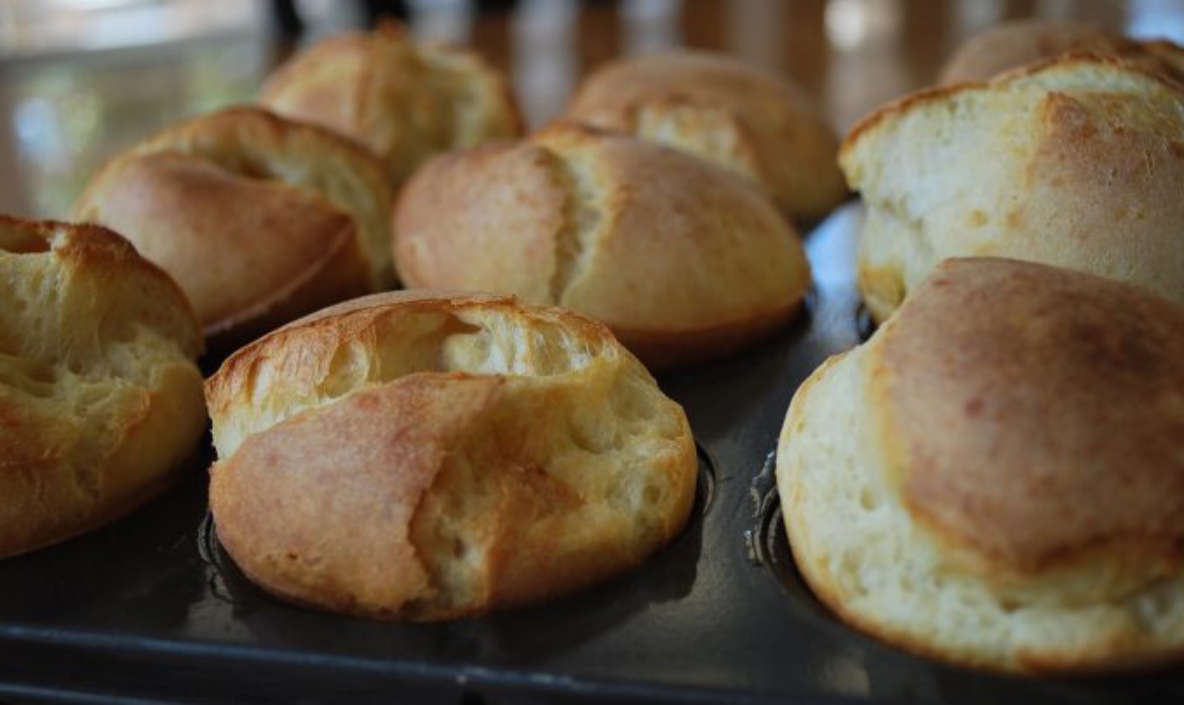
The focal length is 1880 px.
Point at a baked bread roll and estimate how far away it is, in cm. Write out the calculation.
Pixel: (443, 456)
Endpoints: (220, 456), (693, 453)
Size in the image = √((693 - 220)² + (456 - 453)²) = 473 px
True size ≈ 7.5 cm
Depth = focal length × true size / size in the image = 1880 × 7.5 / 473 = 29.8 cm
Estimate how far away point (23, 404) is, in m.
0.321
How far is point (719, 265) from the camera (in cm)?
37.6
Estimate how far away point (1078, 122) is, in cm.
33.4
